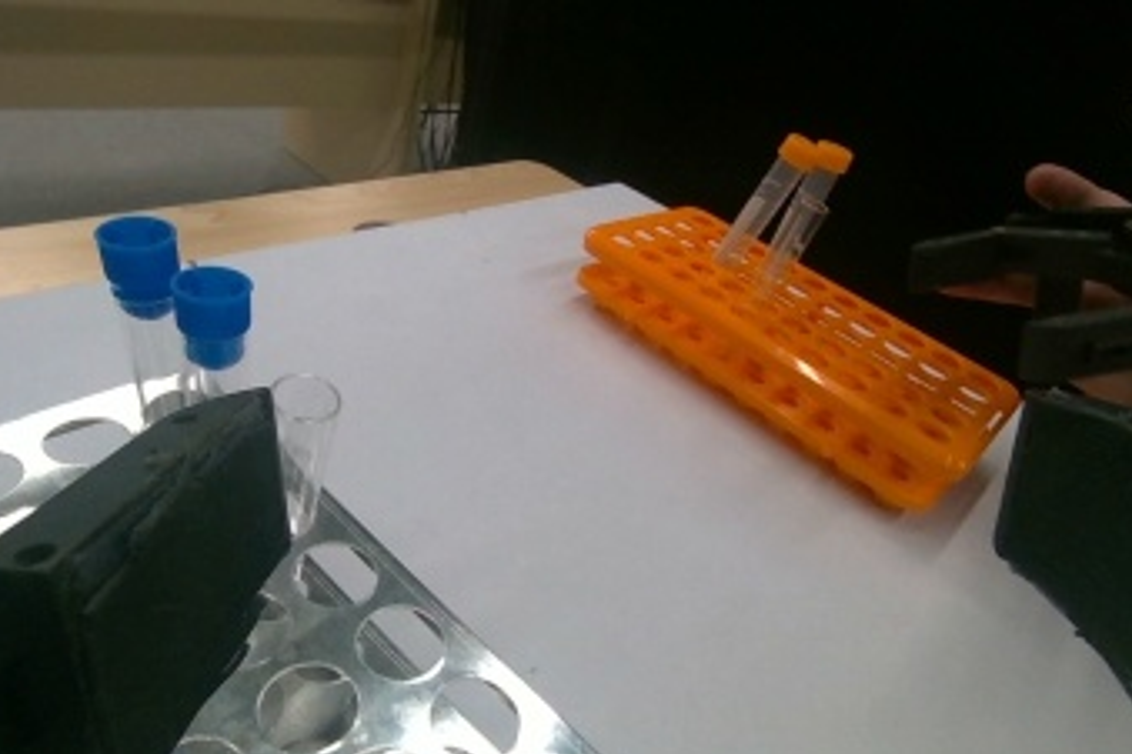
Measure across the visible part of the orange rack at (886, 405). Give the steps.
Real span ≈ 24.2 cm
Endpoints: (615, 223), (973, 461)
Span in the image = sqrt((973 - 615)^2 + (461 - 223)^2) = 430 px
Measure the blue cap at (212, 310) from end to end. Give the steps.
Real span ≈ 2.3 cm
Endpoints: (212, 268), (212, 368)
Span in the image = 368 - 268 = 100 px
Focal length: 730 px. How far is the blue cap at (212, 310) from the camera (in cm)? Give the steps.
Depth = focal length * real span / span in the image = 730 * 2.3 / 100 = 16.8 cm
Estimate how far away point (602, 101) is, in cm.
138.5
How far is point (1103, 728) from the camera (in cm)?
28.6
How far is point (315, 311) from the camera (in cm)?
38.0
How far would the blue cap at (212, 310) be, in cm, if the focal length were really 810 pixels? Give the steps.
Depth = focal length * real span / span in the image = 810 * 2.3 / 100 = 18.6 cm
